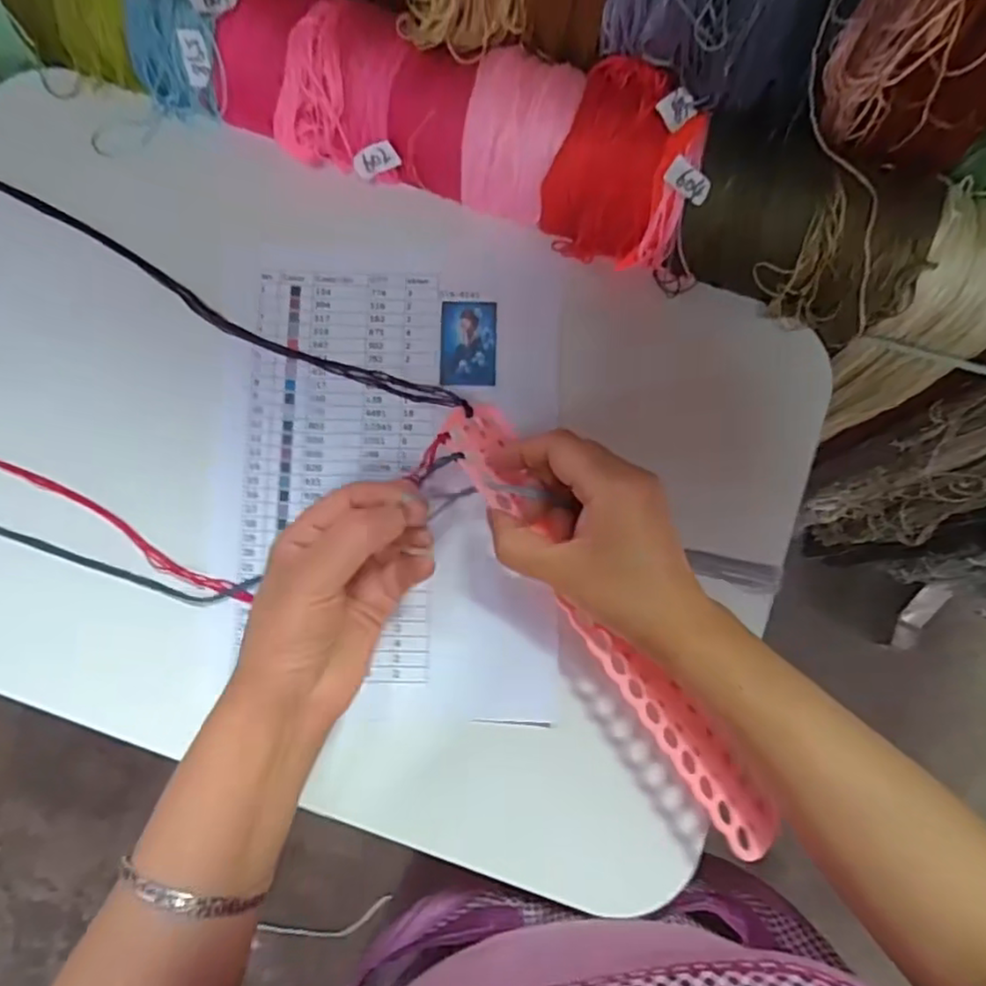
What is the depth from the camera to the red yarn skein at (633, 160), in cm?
40.1
